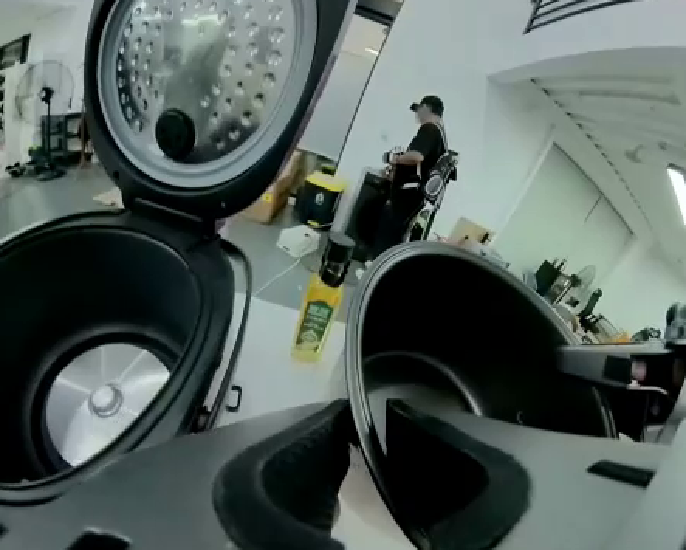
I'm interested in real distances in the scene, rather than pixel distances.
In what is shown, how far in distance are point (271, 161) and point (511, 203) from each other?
3.407 m

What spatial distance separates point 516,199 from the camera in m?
2.536

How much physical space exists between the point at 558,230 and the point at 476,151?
6.356ft

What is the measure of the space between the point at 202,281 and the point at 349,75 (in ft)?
10.135

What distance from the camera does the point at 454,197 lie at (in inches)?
102.93

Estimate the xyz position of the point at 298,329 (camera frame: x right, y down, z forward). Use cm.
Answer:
(-6.5, 7.8, 33.1)

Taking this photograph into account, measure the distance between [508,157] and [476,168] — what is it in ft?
1.542

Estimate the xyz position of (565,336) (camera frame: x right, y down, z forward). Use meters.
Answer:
(0.192, 0.053, 0.147)

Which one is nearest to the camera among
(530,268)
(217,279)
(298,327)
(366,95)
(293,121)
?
(293,121)

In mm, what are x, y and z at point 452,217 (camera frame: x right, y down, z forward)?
(1381, -743, 2738)

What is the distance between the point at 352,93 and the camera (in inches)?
92.45

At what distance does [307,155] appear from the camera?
2766 mm

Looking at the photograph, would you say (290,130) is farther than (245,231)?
No

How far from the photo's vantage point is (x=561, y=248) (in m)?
2.852

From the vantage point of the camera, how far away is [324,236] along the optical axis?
2531 millimetres

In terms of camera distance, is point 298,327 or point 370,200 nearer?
point 298,327

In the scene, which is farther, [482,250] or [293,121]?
[482,250]

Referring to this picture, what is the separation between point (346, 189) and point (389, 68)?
4.626ft

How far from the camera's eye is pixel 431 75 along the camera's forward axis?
1.969 meters

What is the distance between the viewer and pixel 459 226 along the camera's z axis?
2.791 meters

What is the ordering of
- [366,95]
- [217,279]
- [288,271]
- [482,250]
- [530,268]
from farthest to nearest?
[530,268] → [482,250] → [366,95] → [288,271] → [217,279]

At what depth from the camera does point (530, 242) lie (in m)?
2.850

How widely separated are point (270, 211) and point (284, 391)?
2199 mm
